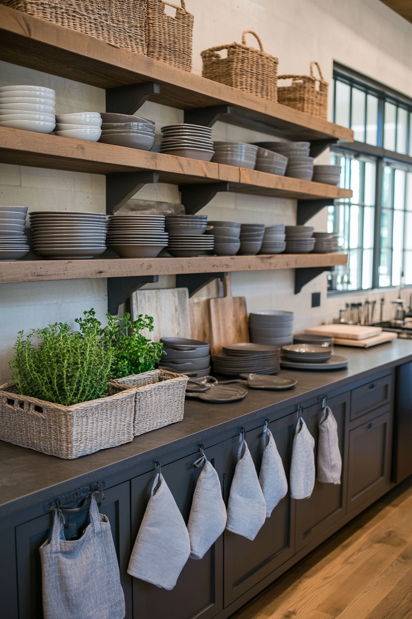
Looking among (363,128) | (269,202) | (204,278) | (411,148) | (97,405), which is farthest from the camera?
(411,148)

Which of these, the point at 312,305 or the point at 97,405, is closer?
the point at 97,405

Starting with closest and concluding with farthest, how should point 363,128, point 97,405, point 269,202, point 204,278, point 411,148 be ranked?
point 97,405
point 204,278
point 269,202
point 363,128
point 411,148

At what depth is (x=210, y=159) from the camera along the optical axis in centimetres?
257

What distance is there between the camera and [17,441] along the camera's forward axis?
180cm

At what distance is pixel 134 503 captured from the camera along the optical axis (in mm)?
1786

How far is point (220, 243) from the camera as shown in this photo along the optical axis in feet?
8.87

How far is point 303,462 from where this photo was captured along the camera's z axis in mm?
2477

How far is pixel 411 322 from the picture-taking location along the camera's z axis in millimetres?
4750

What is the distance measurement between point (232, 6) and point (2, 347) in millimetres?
2123

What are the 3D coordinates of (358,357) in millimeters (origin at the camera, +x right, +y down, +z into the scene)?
(846, 263, 3340)

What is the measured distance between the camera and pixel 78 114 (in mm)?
1986

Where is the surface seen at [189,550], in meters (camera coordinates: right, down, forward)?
(-0.05, 0.74, 1.87)

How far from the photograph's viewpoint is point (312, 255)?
3.33 meters

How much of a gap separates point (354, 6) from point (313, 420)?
9.94 ft

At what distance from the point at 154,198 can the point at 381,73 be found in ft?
9.24

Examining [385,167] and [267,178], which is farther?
[385,167]

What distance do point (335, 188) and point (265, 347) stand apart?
1089 millimetres

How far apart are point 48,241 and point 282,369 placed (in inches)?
57.9

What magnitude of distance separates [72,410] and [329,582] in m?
1.63

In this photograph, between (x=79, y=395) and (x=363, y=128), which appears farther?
(x=363, y=128)

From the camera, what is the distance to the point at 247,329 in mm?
3262

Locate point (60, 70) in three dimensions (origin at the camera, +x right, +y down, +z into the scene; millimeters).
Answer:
(-519, -850, 2150)
